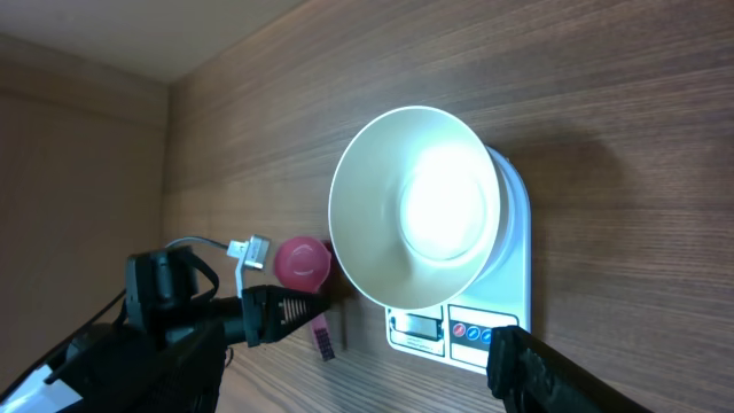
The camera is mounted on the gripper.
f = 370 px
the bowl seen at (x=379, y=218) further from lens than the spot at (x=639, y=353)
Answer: yes
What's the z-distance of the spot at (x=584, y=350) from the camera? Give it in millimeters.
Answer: ~300 mm
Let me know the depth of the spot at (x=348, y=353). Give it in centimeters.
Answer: ~47.2 cm
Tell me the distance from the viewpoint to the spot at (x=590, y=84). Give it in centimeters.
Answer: ~30.9 cm
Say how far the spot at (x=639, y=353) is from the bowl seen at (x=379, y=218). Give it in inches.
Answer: ~9.4 in
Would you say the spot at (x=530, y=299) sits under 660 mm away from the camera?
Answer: yes
